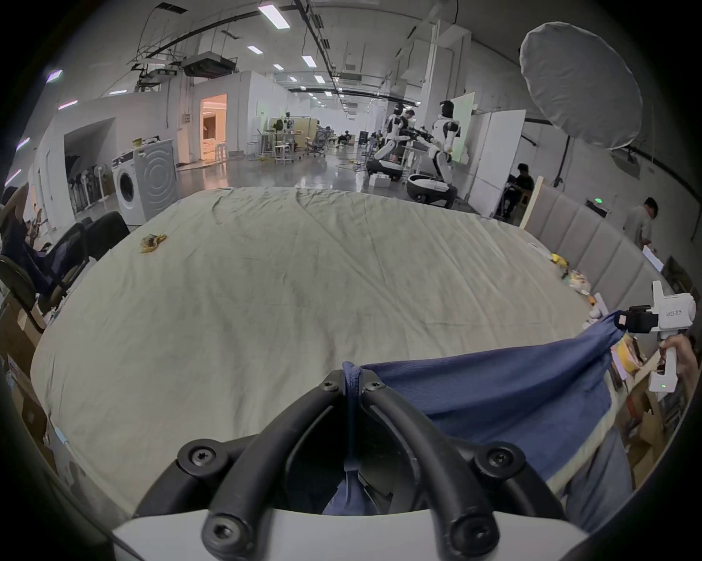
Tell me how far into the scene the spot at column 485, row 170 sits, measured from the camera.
2533 millimetres
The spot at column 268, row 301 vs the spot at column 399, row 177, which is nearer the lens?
the spot at column 268, row 301
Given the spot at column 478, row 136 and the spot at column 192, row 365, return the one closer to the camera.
the spot at column 192, row 365
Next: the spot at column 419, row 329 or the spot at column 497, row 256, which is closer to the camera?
the spot at column 419, row 329
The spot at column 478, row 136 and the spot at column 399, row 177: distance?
1710 millimetres
